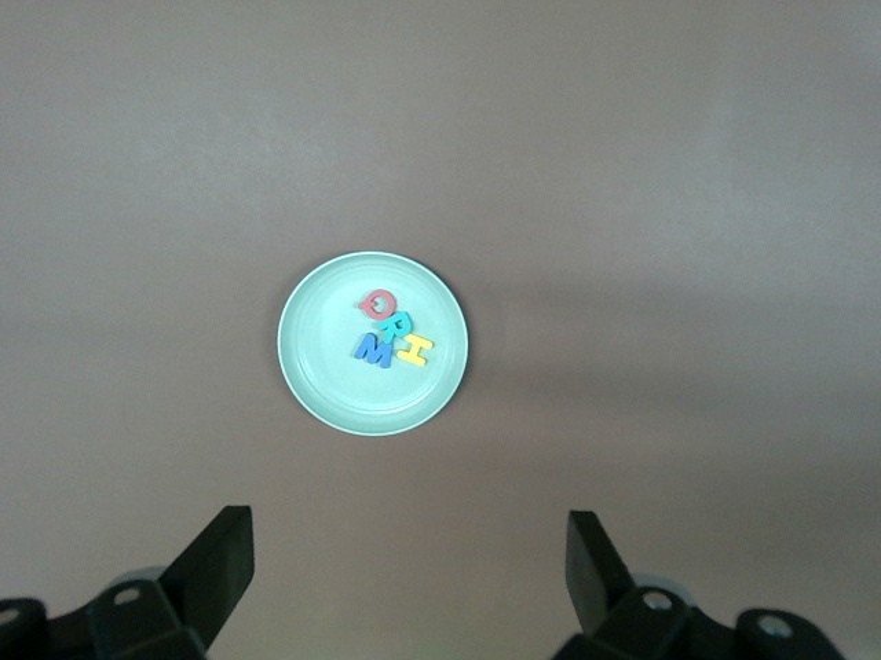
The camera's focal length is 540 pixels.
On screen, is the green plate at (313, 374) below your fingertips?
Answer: No.
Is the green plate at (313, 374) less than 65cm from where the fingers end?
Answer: Yes.
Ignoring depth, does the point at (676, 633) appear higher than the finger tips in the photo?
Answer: No.
